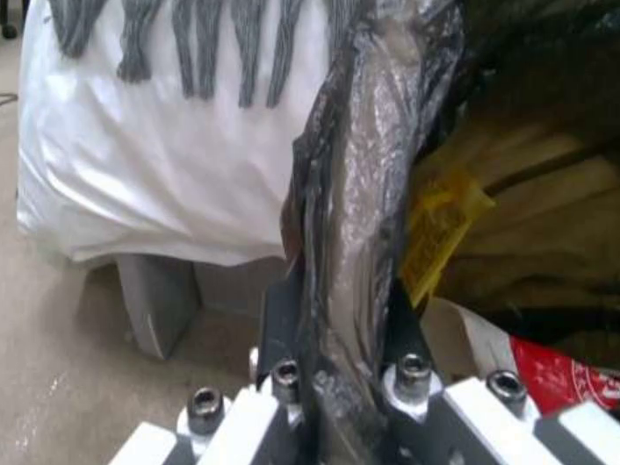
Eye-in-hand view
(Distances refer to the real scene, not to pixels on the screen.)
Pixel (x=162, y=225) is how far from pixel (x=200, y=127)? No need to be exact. The distance is about 13cm.
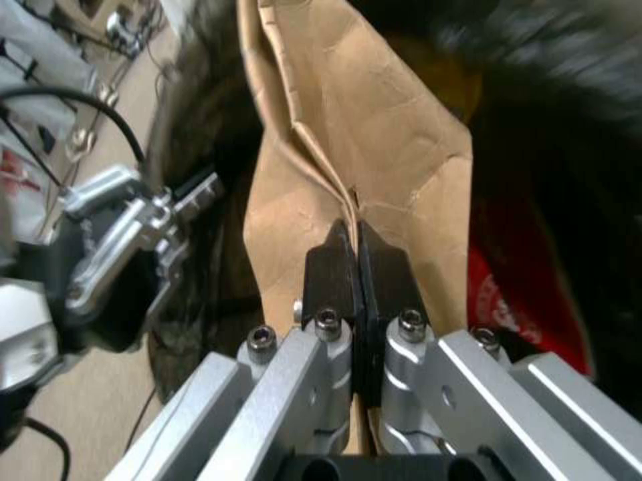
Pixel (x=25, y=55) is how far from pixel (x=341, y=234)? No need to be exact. The distance is about 206cm.
